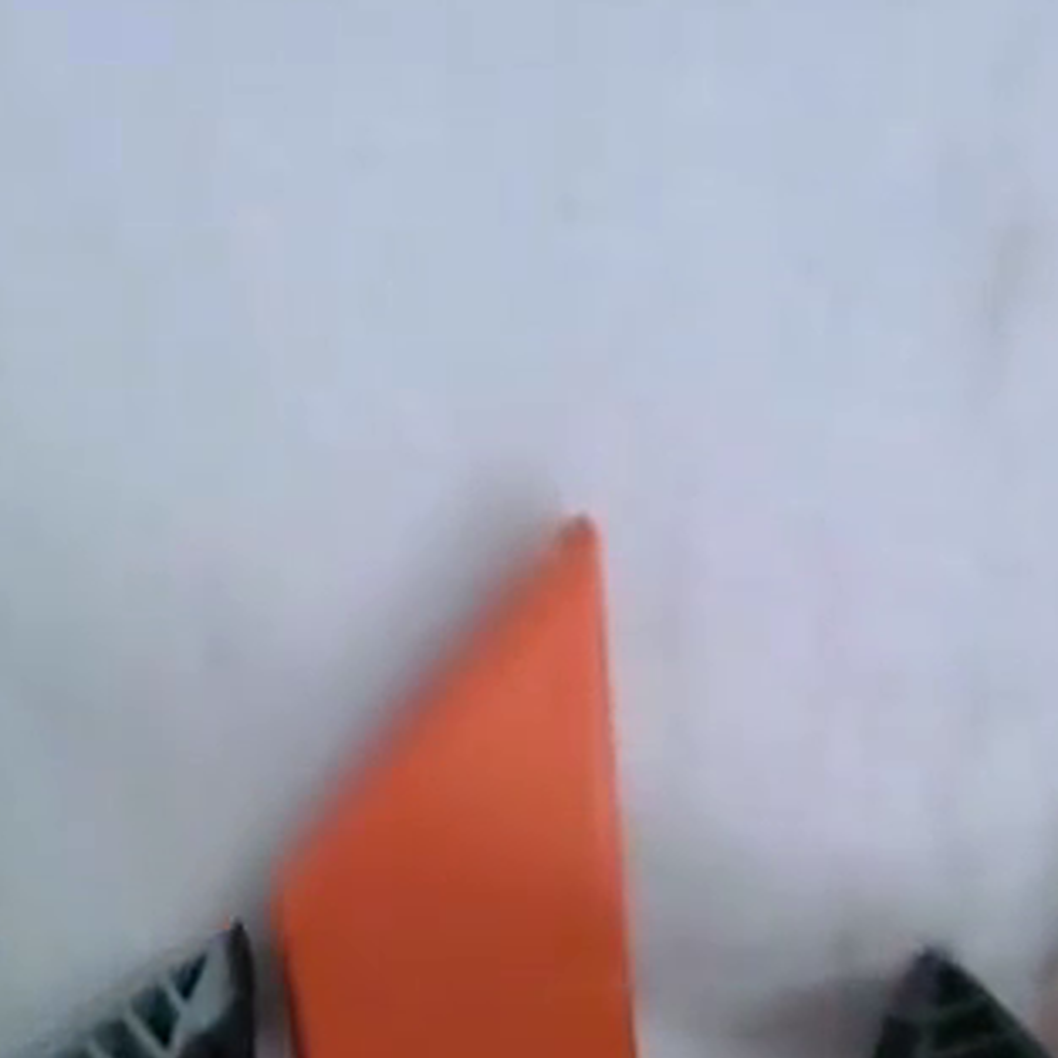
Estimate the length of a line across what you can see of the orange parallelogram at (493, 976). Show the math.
Real size ≈ 2.5 cm
Endpoints: (287, 993), (631, 966)
Apparent size = √((631 - 287)² + (993 - 966)²) = 345 px
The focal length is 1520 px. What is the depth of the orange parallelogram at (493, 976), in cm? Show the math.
Distance = focal length · real size / apparent size = 1520 · 2.5 / 345 = 11.0 cm
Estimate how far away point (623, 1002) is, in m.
0.112
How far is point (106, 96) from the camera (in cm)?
9.9
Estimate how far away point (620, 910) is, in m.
0.110
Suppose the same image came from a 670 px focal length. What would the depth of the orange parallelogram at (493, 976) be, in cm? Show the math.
Distance = focal length · real size / apparent size = 670 · 2.5 / 345 = 4.9 cm
